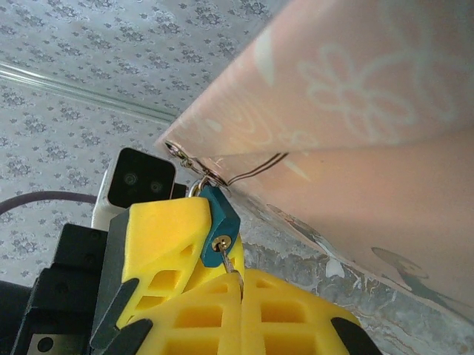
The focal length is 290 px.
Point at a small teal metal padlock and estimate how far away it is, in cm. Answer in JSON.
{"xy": [218, 221], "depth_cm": 11.0}
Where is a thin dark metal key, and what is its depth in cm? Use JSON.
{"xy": [228, 265], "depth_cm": 11.6}
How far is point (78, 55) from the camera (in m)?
0.679
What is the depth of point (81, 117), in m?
0.780
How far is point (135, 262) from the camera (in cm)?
10.8
